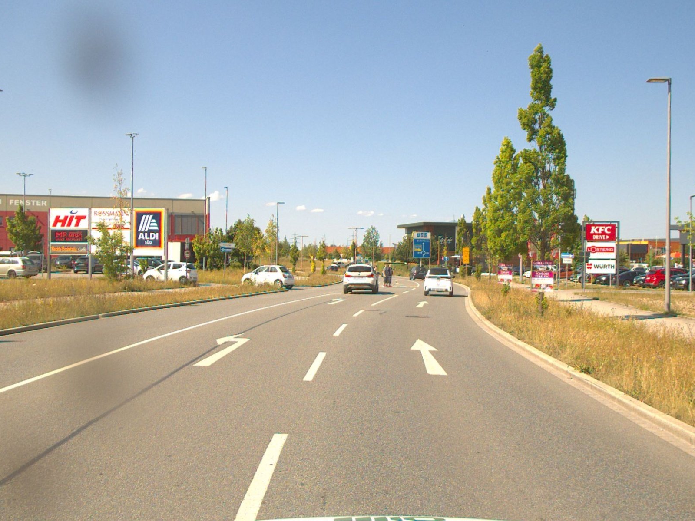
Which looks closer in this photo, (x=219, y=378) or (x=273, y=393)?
(x=273, y=393)

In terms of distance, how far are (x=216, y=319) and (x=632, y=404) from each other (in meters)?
13.0

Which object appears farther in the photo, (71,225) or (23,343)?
(71,225)

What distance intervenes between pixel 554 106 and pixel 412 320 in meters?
7.00

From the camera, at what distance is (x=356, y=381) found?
30.2 feet

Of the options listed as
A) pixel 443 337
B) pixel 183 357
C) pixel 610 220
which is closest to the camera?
pixel 183 357

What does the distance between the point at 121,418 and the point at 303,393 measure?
2232 mm

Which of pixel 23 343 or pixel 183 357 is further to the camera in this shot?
pixel 23 343

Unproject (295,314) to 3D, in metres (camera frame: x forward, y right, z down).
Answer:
(21.21, -1.57, 1.55)

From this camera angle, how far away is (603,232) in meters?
47.2

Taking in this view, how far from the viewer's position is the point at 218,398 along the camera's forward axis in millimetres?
7815

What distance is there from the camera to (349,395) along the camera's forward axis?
8.21 meters

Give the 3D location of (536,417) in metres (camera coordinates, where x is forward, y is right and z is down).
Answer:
(7.11, 1.92, 1.52)

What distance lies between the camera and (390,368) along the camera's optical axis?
10439 millimetres

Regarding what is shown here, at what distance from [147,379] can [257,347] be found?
3.62m

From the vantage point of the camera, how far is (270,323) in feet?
58.0

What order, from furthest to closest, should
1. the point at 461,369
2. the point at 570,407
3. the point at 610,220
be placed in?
the point at 610,220 > the point at 461,369 > the point at 570,407

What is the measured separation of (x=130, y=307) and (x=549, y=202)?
44.9 ft

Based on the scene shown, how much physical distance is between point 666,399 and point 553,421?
1625 mm

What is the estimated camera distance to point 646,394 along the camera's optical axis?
8074 mm

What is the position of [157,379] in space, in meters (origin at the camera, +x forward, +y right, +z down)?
(9.16, -2.47, 1.47)

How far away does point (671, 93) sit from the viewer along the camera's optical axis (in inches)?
874

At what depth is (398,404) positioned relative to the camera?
25.4 ft
